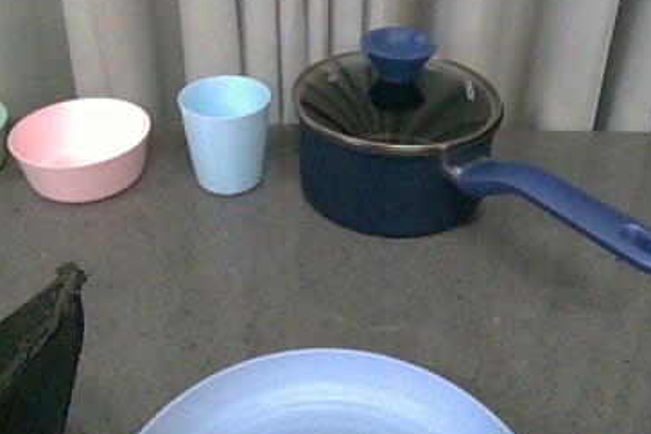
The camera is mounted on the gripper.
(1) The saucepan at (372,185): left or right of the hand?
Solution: right
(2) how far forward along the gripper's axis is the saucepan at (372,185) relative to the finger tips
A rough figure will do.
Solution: 369 mm
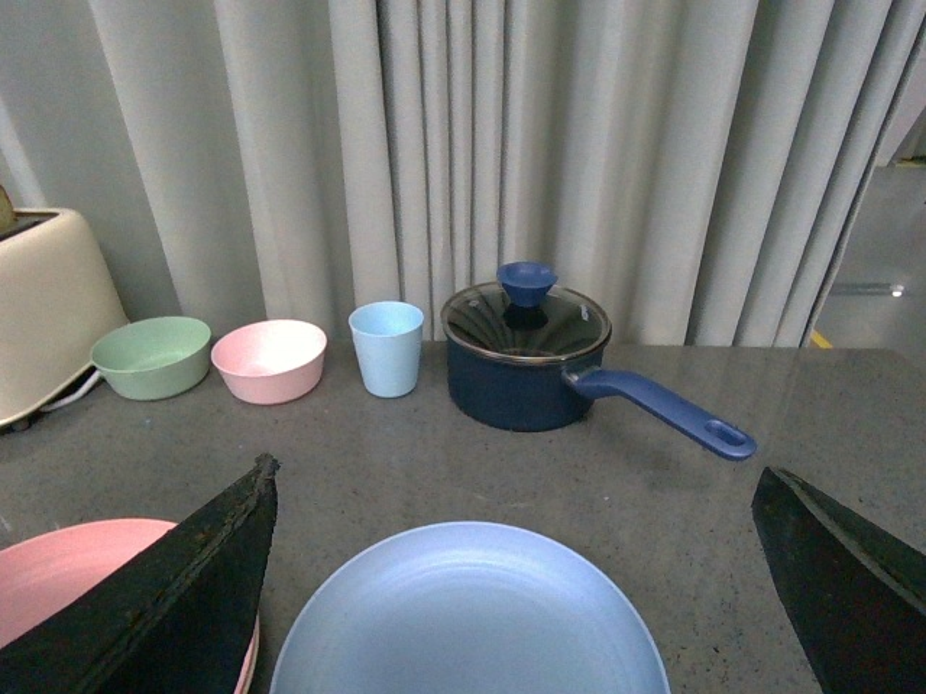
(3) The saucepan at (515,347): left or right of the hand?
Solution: right
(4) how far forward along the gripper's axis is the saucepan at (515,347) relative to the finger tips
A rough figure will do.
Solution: 397 mm
